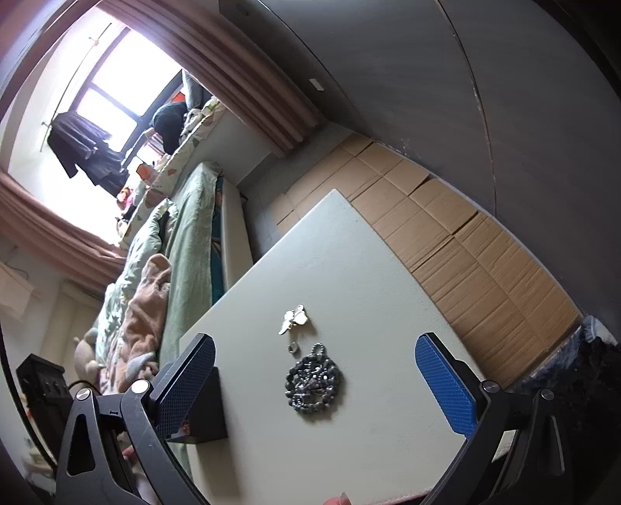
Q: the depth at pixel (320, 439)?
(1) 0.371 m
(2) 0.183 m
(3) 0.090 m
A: 2
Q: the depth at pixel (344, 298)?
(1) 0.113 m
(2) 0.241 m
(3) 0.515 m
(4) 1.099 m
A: 2
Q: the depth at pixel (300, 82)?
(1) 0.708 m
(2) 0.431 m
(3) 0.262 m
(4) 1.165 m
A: 4
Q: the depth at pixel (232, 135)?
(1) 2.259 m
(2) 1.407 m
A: 2
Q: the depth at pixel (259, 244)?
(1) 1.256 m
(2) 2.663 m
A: 1
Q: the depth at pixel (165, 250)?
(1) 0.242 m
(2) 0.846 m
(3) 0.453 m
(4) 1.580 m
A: 2
